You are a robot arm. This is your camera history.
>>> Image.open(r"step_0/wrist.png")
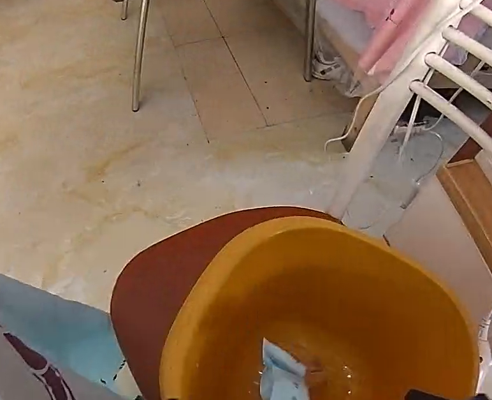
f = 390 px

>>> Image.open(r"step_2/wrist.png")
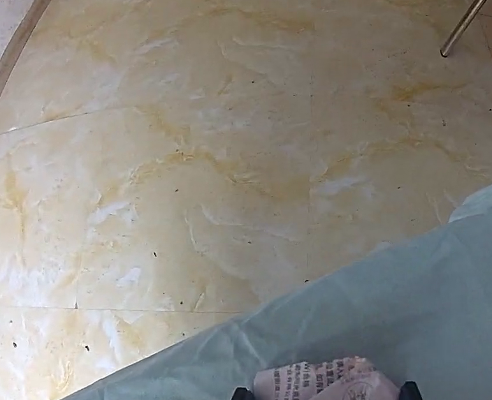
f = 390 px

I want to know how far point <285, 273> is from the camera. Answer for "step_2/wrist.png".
0.86 m from the camera.
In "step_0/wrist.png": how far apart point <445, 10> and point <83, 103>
Around 1.13 m, point to point.
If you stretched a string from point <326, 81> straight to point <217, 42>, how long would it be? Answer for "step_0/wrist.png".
They're about 0.42 m apart.
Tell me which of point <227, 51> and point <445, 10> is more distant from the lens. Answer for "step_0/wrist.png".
The more distant is point <227, 51>.
